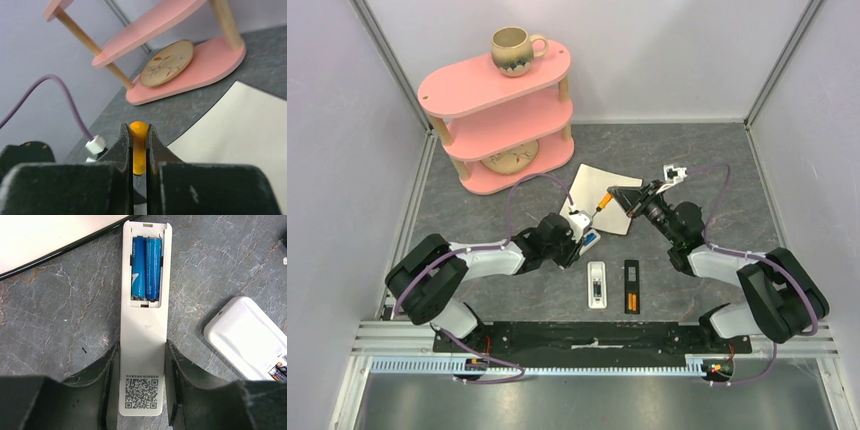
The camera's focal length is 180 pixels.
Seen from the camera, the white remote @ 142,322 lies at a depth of 13.1 cm.
